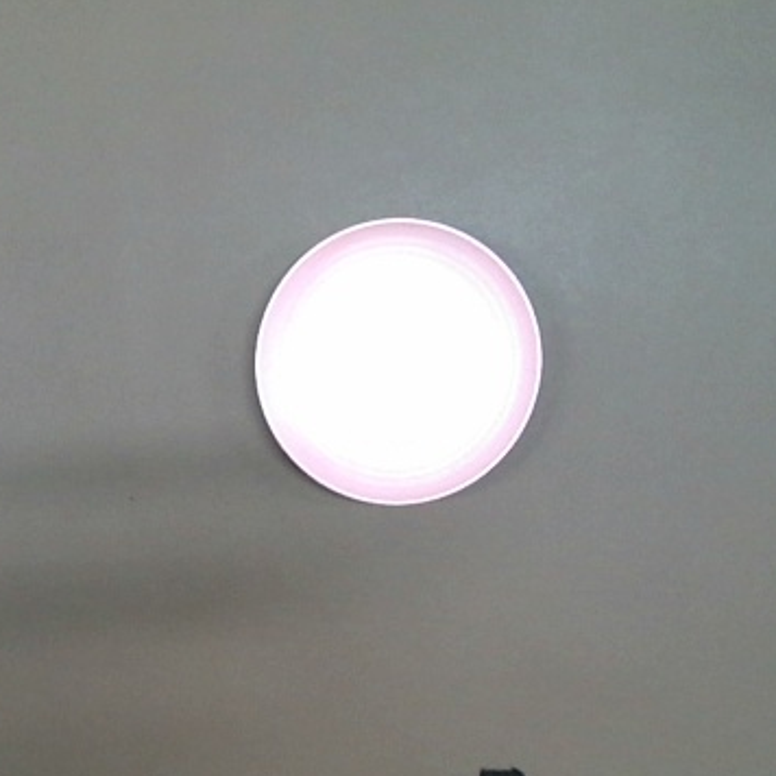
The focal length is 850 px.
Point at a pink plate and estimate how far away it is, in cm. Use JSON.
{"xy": [399, 349], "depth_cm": 59.1}
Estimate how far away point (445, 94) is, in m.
0.571
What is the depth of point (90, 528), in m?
0.639
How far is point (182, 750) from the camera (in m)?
0.664
